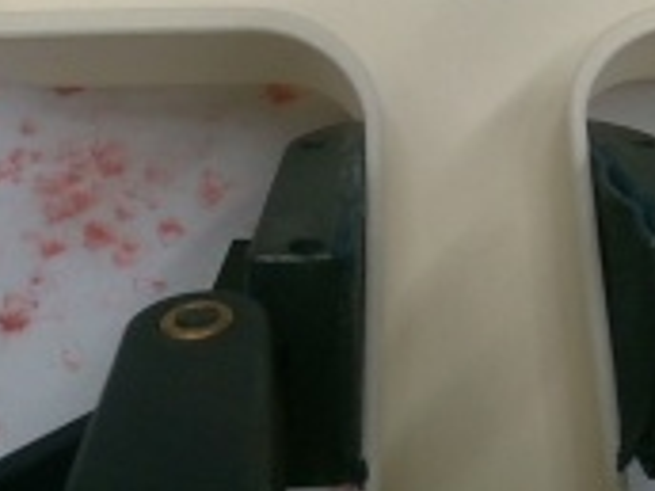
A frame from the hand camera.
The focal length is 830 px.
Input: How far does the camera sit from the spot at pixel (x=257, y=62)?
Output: Measured from the camera, the spot at pixel (x=257, y=62) is 4.1 inches away.
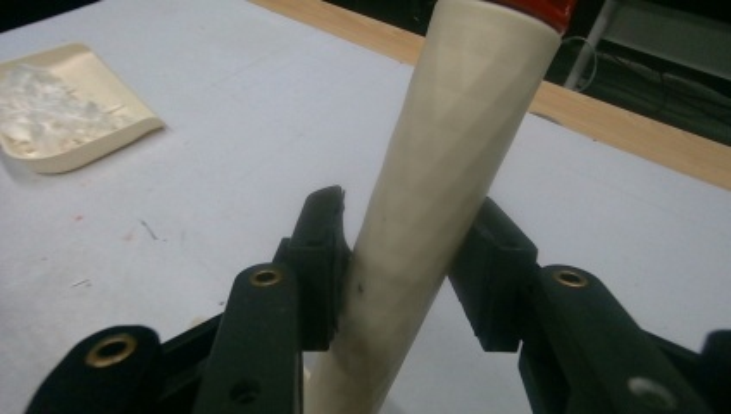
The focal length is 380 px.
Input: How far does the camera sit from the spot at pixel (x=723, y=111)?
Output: Measured from the camera, the spot at pixel (x=723, y=111) is 57.8 inches away.
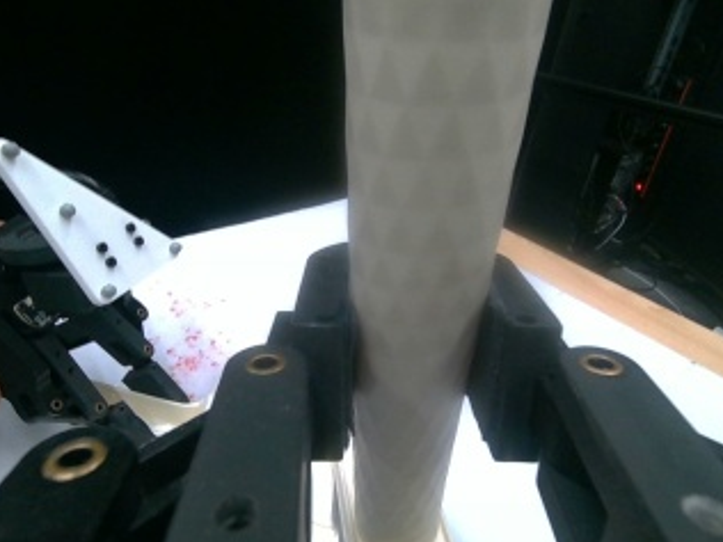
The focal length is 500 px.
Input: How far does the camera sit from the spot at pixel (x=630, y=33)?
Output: Measured from the camera, the spot at pixel (x=630, y=33) is 59.6 inches away.
